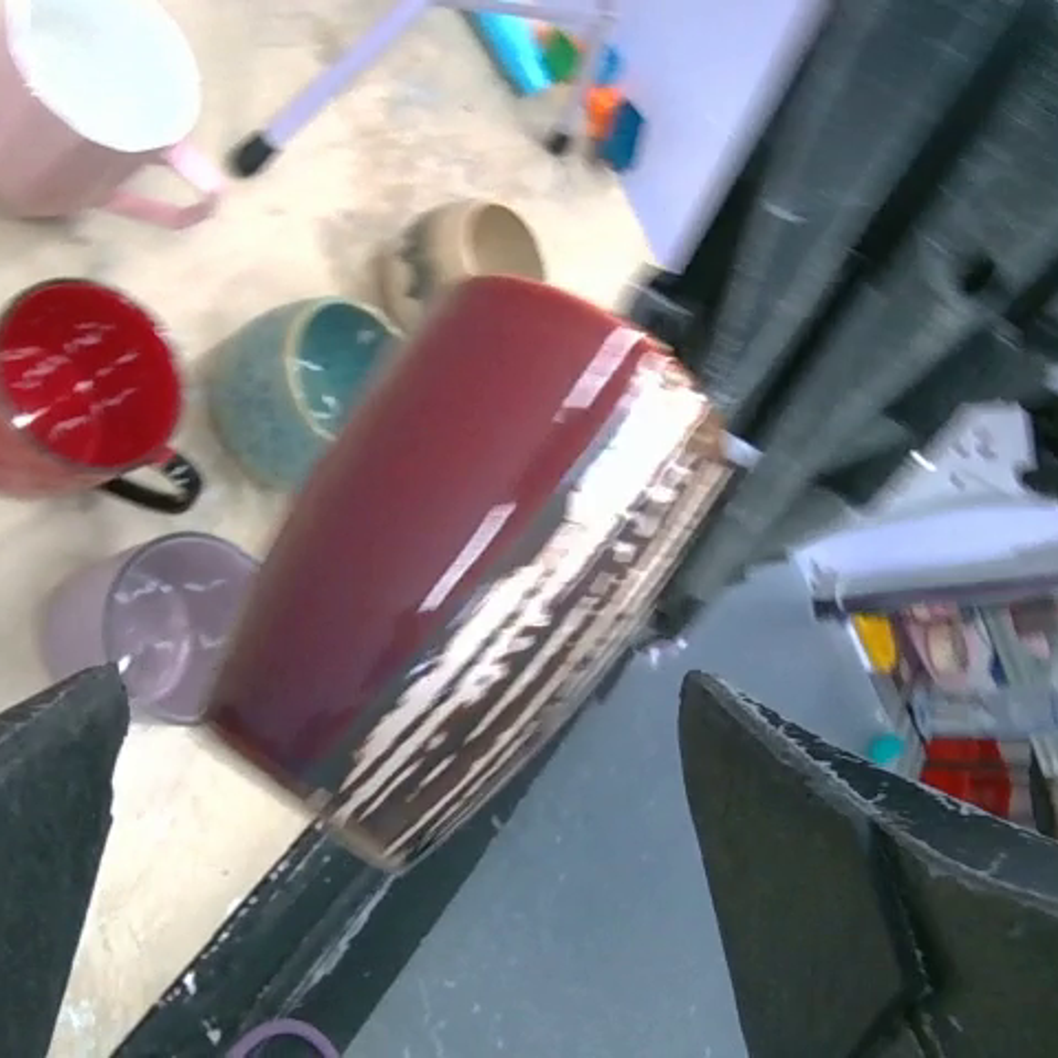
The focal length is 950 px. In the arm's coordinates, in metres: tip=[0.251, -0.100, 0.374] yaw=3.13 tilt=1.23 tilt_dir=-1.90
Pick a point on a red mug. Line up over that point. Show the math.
Red mug: pixel (510, 490)
Where the gripper would land: (400, 692)
Gap right in the image: about 0.003 m
Gap up in the image: about 0.029 m
Image right, in the arm's axes = (cos(yaw), sin(yaw)) = (cos(3.13), sin(3.13)) = (-1.000, 0.012)
Image up, in the arm's axes = (-sin(yaw), cos(yaw)) = (-0.012, -1.000)
Move = gap right * image right + gap up * image up = 0.003 * (-1.000, 0.012) + 0.029 * (-0.012, -1.000) = (-0.003, -0.029) m
Goal = tip + move = (0.251, -0.100) + (-0.003, -0.029) = (0.248, -0.129) m
Distance to move = sqrt((-0.003)^2 + (-0.029)^2) = 0.029 m
Lined up before moving (within 0.02 m)? 0.029 >= 0.02, so no
